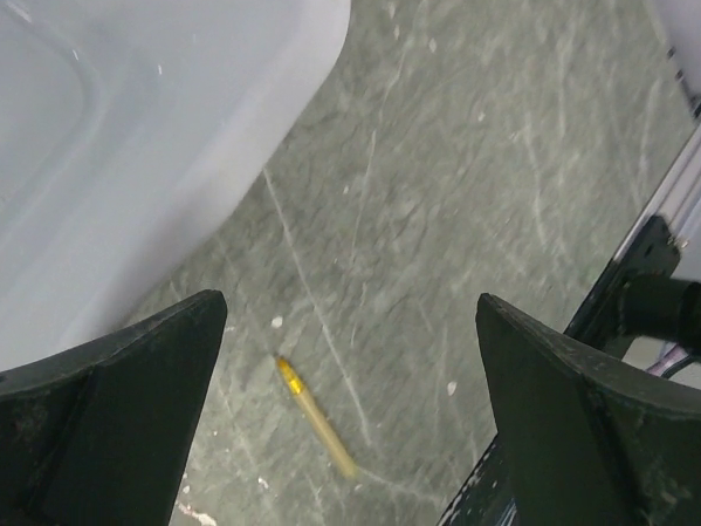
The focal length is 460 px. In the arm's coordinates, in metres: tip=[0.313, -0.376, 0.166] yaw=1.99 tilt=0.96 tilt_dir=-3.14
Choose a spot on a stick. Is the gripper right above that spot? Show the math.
Stick: pixel (313, 418)
Where the gripper would land: (249, 273)
Error right in the picture ≈ 0.041 m
Error up in the picture ≈ -0.098 m
Picture right, in the arm's axes = (cos(yaw), sin(yaw)) = (cos(1.99), sin(1.99)) = (-0.407, 0.913)
Picture up, in the arm's axes = (-sin(yaw), cos(yaw)) = (-0.913, -0.407)
Move = error right × picture right + error up × picture up = 0.041 × (-0.407, 0.913) + (-0.098) × (-0.913, -0.407) = (0.073, 0.077) m
Goal = tip + move = (0.313, -0.376) + (0.073, 0.077) = (0.386, -0.299) m
Length of the move = √(0.073² + 0.077²) = 0.106 m
Lined up (within 0.02 m)? 0.106 ≥ 0.02, so no
